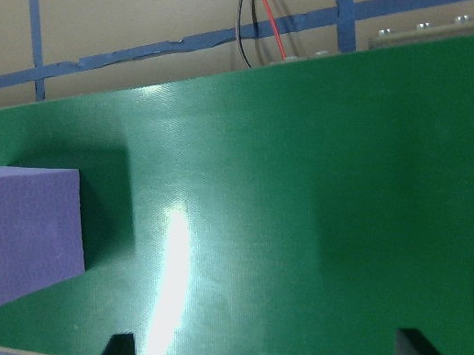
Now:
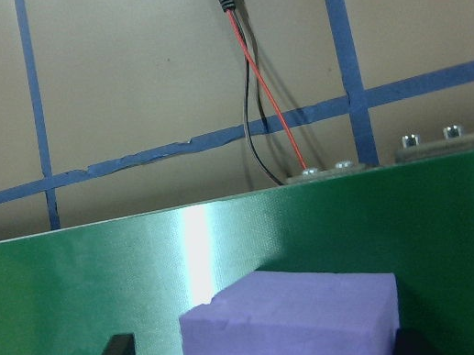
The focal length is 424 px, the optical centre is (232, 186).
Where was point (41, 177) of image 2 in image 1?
[32, 67]
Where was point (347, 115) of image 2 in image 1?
[334, 25]
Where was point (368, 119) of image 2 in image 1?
[353, 31]
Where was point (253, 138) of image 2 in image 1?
[243, 41]
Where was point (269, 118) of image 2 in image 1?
[260, 23]
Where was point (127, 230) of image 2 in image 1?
[112, 103]
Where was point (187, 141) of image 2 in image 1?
[179, 40]
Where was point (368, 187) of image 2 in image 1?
[339, 70]
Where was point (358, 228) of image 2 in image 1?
[326, 109]
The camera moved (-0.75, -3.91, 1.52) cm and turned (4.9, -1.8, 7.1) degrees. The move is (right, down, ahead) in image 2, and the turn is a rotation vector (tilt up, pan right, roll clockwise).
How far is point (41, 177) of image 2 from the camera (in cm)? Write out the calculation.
Match in image 1: (32, 67)
Lens distortion: small
Without the rotation = (32, 67) rotated by (-4.9, 1.8, -7.1) degrees = (41, 130)
Parallax in y = 130 - 177 = -47 px
Pixels from centre = 130 - 186 = -56 px
Depth = (focal length * move down - pixels from centre * move ahead) / parallax = (424 * (-3.91) - (-56) * 1.52) / (-47) = (-1657.84 - (-85.12)) / (-47) = -1572.72 / (-47) = 33.5 cm
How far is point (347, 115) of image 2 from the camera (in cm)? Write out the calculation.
Match in image 1: (334, 25)
Lens distortion: small
Without the rotation = (334, 25) rotated by (-4.9, 1.8, -7.1) degrees = (327, 52)
Parallax in y = 52 - 115 = -63 px
Pixels from centre = 52 - 186 = -134 px
Depth = (focal length * move down - pixels from centre * move ahead) / parallax = (424 * (-3.91) - (-134) * 1.52) / (-63) = (-1657.84 - (-203.68)) / (-63) = -1454.16 / (-63) = 23.1 cm
